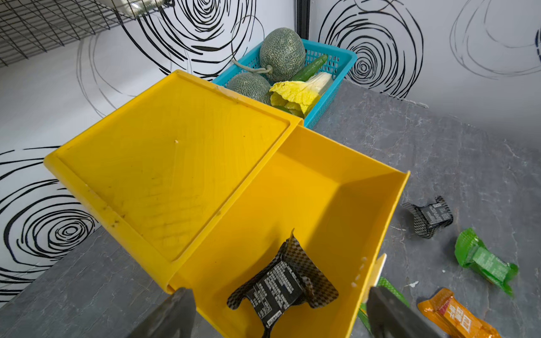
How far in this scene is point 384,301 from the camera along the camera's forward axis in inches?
3.18

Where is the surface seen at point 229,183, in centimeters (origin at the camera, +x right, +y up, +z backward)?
(-3.6, -1.3, -19.0)

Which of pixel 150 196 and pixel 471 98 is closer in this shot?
pixel 150 196

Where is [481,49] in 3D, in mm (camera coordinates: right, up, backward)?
(462, 245, -450)

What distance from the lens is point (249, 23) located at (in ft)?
1.812

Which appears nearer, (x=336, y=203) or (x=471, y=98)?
(x=336, y=203)

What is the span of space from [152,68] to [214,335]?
45.3 cm

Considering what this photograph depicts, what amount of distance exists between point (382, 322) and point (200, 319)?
327 millimetres

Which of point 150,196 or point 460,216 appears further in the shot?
point 460,216

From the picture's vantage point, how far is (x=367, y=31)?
579mm

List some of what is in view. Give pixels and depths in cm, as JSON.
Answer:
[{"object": "black packet", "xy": [282, 287], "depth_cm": 18.2}]

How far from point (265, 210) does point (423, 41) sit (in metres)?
0.573

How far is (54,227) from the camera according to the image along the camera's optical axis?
0.404 meters

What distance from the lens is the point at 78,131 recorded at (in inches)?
14.89

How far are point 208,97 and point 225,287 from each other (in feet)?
0.666

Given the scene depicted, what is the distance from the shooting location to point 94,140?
9.47 inches

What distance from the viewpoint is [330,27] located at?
640 millimetres

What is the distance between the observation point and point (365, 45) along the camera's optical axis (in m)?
0.602
